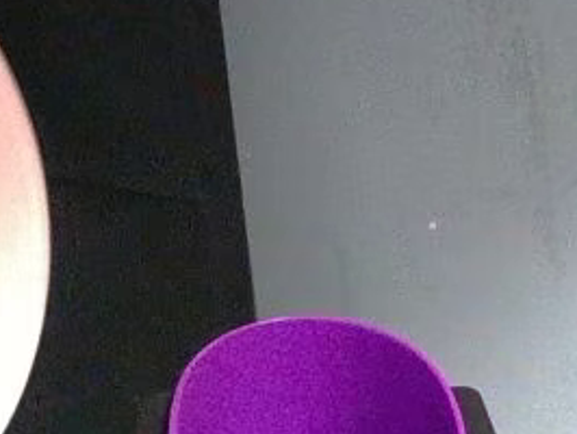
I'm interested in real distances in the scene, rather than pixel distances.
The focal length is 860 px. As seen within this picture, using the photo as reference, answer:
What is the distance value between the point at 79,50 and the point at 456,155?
0.443m

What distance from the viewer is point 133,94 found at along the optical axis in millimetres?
414

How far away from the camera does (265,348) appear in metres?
0.166

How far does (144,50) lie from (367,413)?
0.303 m

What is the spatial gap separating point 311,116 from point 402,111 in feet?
0.291

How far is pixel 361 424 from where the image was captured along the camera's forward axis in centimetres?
17.1

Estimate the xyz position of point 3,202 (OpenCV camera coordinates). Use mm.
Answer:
(-74, -4, 219)

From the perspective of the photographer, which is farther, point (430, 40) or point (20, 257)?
point (430, 40)

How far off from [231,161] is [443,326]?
0.323 meters

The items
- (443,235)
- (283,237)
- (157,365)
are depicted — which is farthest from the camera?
(283,237)

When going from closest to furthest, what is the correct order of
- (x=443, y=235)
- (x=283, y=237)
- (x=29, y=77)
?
(x=29, y=77), (x=443, y=235), (x=283, y=237)

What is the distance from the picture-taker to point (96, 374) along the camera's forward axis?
0.359 m

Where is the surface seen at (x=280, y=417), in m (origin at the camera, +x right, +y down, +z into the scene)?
(-0.002, 0.039, 0.173)

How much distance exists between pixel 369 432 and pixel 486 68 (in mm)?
620

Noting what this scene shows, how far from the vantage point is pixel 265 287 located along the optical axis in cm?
81.5

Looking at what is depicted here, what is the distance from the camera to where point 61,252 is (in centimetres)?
34.8

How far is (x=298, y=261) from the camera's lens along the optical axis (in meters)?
0.804

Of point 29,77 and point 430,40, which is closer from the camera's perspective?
point 29,77

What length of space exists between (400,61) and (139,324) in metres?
0.463

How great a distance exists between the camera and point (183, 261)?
43.1 centimetres

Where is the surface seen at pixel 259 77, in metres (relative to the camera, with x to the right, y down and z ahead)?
(-0.029, -0.139, 0.835)

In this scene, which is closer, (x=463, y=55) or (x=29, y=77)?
(x=29, y=77)

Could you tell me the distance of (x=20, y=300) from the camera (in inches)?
8.34
